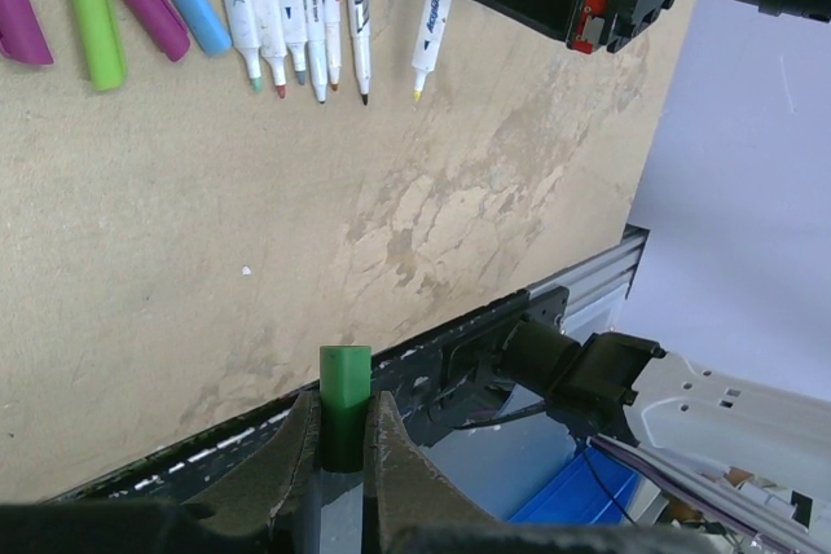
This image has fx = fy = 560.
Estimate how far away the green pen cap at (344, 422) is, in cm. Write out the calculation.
Physical span ≈ 2.9 cm
Endpoints: (344, 346), (344, 473)
Apparent span = 473 - 346 = 127 px
Distance = focal length * physical span / apparent span = 560 * 2.9 / 127 = 12.8 cm
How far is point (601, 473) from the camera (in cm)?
87.2
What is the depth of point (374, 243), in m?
0.370
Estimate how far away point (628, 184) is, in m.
0.629
